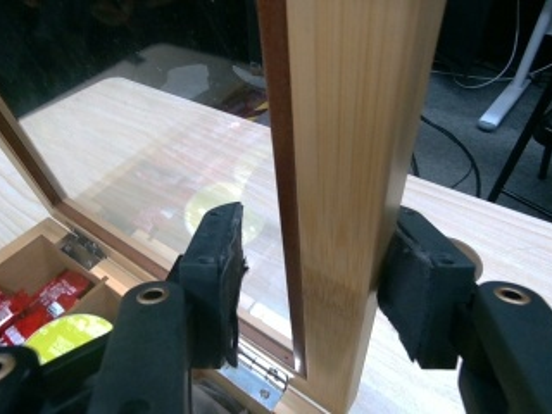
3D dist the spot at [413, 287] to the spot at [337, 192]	1.1 in.
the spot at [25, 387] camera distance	2.1 in.
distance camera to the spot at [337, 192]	2.7 in.
